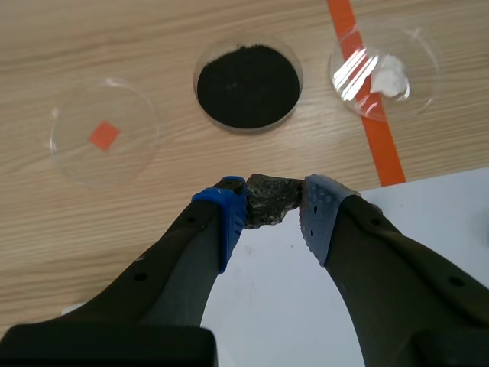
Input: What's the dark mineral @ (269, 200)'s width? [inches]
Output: ~0.9 in
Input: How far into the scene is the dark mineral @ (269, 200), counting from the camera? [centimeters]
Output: ~13.2 cm
